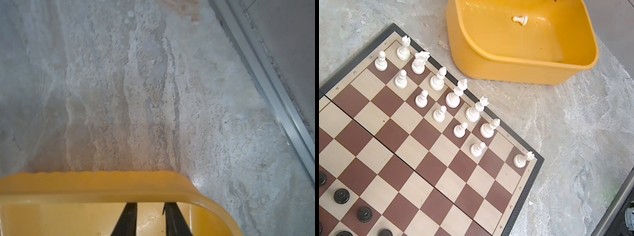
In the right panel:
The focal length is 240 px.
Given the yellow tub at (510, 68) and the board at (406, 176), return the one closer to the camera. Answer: The board
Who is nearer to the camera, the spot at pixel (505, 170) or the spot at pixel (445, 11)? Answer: The spot at pixel (505, 170)
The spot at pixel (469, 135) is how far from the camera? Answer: ~33.9 centimeters
